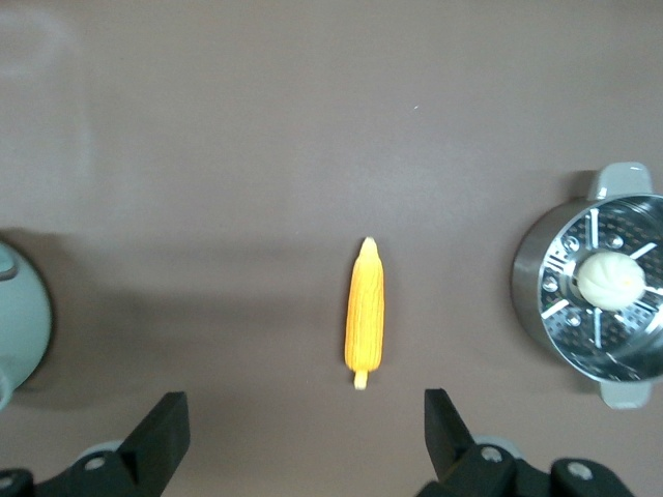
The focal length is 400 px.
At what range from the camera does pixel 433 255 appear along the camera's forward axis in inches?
22.04

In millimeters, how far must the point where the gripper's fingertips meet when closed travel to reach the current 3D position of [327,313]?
407

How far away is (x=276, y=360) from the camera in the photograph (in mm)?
577

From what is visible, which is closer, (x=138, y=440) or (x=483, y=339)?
(x=138, y=440)

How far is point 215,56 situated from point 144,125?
5.41 inches

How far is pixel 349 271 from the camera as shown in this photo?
0.564 metres

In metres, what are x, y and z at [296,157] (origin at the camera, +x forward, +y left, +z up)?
(0.552, 0.051, 0.127)

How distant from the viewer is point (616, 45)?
0.531 meters

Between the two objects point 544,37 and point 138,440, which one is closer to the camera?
point 138,440

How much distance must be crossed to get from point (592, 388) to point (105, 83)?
0.811 metres

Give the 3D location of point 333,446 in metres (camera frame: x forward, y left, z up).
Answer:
(0.586, 0.001, -0.289)

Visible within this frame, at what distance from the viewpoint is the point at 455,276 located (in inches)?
22.12

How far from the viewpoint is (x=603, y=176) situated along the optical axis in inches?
18.92

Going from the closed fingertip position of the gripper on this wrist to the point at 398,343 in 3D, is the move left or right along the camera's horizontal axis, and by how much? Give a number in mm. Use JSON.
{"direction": "right", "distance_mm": 102}

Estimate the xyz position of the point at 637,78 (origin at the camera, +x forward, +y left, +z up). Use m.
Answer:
(0.534, -0.408, 0.231)

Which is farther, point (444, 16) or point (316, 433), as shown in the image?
point (316, 433)

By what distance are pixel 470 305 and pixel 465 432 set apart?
18.71 inches

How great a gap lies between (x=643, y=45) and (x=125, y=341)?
82.3 centimetres

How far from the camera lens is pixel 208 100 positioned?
547 millimetres

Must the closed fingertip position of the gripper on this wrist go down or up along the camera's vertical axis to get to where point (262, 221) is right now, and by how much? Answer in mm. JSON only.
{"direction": "up", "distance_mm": 100}

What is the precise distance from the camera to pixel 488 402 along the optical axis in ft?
1.889

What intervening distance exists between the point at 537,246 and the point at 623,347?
20.9cm

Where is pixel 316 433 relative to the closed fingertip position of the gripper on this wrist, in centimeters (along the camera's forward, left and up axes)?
(42.1, 1.5, -20.9)

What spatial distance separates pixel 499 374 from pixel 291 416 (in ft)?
1.007

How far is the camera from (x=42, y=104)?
55.2 cm
